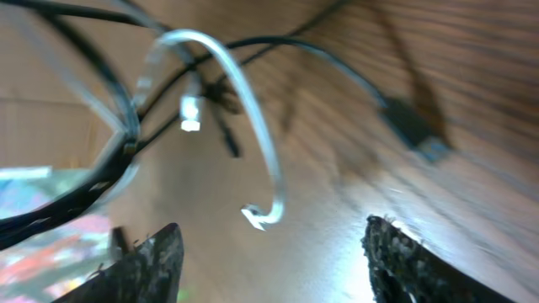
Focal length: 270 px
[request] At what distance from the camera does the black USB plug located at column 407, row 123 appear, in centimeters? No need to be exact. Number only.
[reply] 15
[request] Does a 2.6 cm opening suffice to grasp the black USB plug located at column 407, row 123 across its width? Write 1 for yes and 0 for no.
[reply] 1
